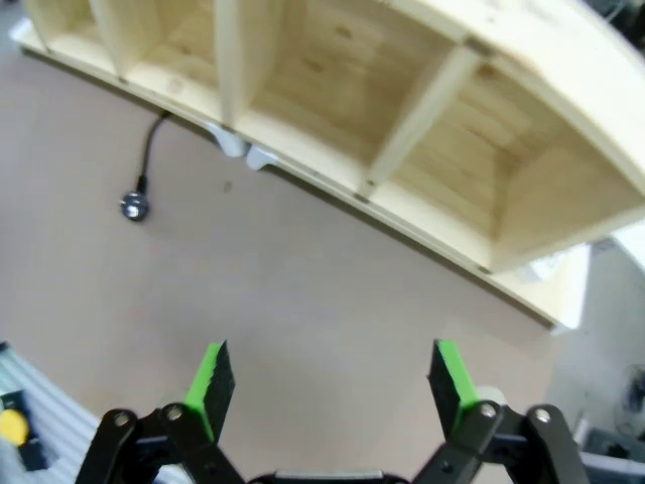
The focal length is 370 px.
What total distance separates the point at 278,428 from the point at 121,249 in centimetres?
30.3

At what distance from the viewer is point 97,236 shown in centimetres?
42.5

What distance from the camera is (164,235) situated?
0.444 m

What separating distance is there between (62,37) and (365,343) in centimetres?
67.0

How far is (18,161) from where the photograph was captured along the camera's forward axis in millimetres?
419

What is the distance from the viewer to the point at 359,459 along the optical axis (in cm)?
42.2

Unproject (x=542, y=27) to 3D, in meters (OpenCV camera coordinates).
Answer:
(0.167, -0.170, 0.205)

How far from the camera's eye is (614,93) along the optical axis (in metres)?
0.208

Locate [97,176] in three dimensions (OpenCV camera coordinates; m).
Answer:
(-0.319, -0.105, 0.443)

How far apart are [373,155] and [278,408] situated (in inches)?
13.29

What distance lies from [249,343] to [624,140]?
438 millimetres

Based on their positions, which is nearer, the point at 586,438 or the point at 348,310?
the point at 348,310

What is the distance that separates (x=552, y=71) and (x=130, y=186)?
0.493 metres

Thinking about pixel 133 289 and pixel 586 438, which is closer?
pixel 133 289

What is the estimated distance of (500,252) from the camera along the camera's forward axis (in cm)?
43.6

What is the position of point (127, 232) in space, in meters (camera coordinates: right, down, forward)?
(-0.257, -0.025, 0.435)

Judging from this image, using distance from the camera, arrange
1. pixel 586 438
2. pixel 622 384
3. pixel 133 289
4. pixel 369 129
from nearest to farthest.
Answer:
1. pixel 133 289
2. pixel 369 129
3. pixel 586 438
4. pixel 622 384

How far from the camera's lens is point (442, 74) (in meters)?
0.226

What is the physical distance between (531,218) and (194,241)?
1.387 ft

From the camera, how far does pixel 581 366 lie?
5.122 feet

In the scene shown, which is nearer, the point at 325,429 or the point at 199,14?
the point at 325,429

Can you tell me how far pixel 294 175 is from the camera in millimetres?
499

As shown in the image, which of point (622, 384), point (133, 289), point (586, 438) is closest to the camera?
point (133, 289)
